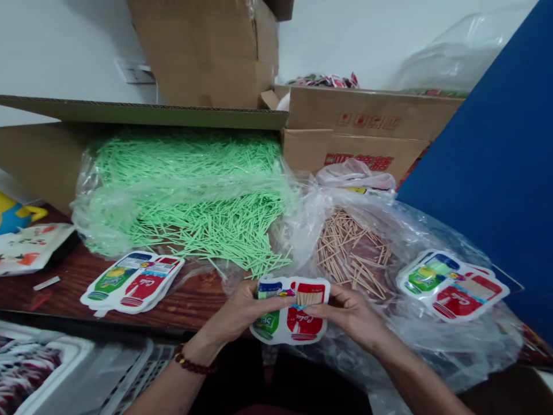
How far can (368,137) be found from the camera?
57.4 centimetres

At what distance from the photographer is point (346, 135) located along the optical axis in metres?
0.58

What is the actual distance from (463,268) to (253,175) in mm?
561

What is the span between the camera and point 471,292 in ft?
1.03

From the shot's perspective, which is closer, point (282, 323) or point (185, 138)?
point (282, 323)

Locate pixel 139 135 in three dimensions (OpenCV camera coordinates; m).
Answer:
(-0.401, -0.283, 0.561)

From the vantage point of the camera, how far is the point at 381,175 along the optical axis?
536 mm

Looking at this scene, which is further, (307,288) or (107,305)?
(107,305)

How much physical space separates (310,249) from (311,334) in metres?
0.19

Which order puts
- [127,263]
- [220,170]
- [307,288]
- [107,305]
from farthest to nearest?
[220,170] → [127,263] → [107,305] → [307,288]

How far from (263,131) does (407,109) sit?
1.364 ft

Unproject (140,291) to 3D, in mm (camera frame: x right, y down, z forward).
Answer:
(-254, 211, 354)

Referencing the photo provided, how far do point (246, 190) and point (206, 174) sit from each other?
126 millimetres

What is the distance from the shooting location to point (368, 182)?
521 mm

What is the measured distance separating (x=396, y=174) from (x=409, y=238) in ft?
1.36

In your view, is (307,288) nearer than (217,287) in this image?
Yes

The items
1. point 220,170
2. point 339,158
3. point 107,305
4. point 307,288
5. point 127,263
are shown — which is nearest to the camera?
point 307,288

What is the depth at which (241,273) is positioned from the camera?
39.4 cm

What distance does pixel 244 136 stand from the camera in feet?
1.87

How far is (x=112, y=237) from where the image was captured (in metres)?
0.41

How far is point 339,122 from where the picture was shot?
21.30 inches

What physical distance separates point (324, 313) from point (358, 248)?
0.29 m

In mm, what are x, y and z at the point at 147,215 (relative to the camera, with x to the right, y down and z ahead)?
(-341, 28, 500)
